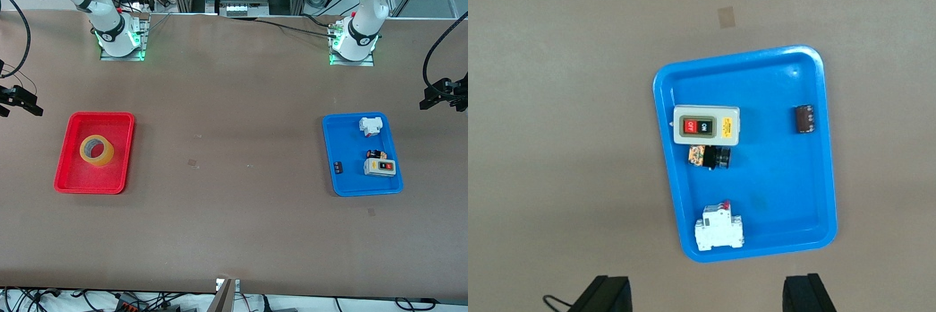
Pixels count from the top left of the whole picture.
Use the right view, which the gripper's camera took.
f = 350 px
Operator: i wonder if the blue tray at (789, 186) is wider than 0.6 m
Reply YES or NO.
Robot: NO
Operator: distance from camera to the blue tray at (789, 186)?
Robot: The distance between the lens and the blue tray at (789, 186) is 0.592 m.
